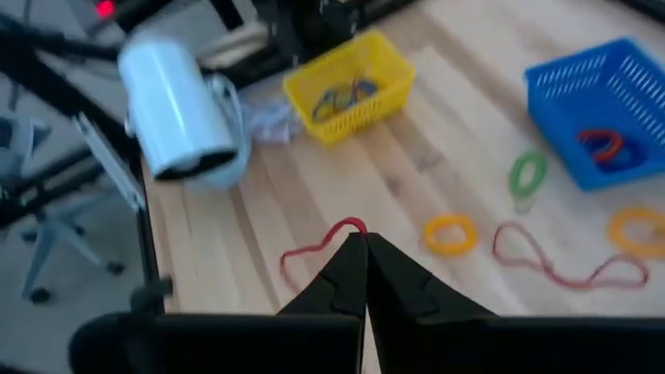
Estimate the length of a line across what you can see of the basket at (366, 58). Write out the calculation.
Physical size ≈ 12.0 cm
Opposite edges: (332, 50), (373, 122)
Size in pixels = √((373 − 332)² + (122 − 50)²) = 83 px
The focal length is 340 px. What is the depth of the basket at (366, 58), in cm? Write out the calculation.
Depth = focal length × physical size ÷ size in pixels = 340 × 12.0 ÷ 83 = 49.2 cm
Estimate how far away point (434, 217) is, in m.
0.386
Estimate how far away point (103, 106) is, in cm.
49.5
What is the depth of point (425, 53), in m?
0.509
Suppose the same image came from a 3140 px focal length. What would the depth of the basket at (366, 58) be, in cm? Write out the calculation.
Depth = focal length × physical size ÷ size in pixels = 3140 × 12.0 ÷ 83 = 454.0 cm
